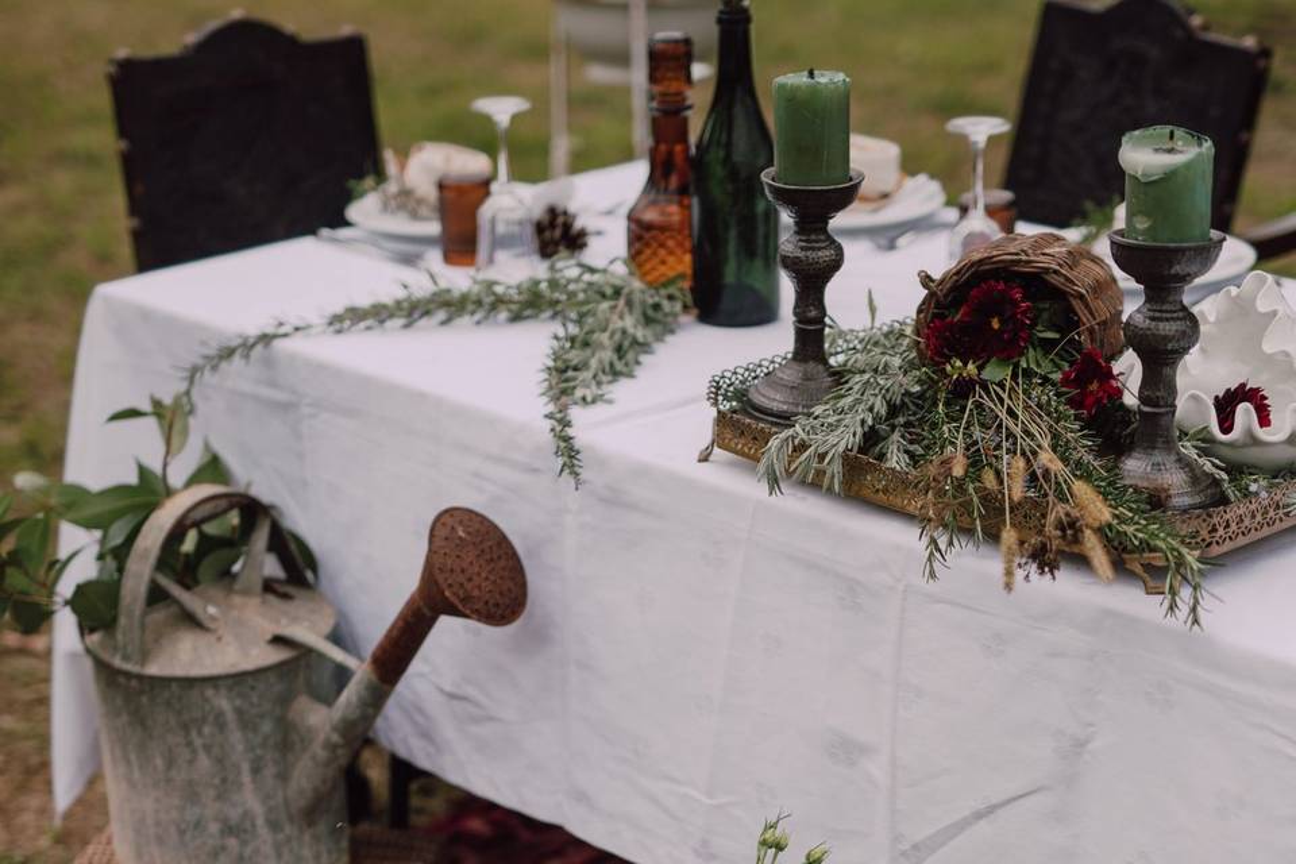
Q: distance between the wicker cornucopia basket located at (1040, 272) and the wine glass located at (505, 200), in meters? Just the number. 0.80
So how far away from us is the metal candlestick holder located at (1160, 365) in this picture, in meters? Just the number. 1.77
Roughly how far is the green foliage sprig located at (554, 294) from the metal candlestick holder located at (1160, 365) in the actual scene, in meters? Just the number. 0.77
Where along the depth axis is the green foliage sprig located at (554, 294), counting from the camera, in meters? Just the number. 2.38
depth of the wicker cornucopia basket located at (1040, 272)
Measure in meters. Just the number. 1.84
I'd like the distance from the camera to the amber glass bottle located at (666, 168). Measure in meters. Just the number. 2.38
Calculate the distance from the amber glass bottle located at (666, 168) to the spot at pixel (1222, 114). Measure in meters. Just the number. 0.96
Need to know if the spot at pixel (523, 505) is further from the camera than the wine glass located at (505, 200). No.
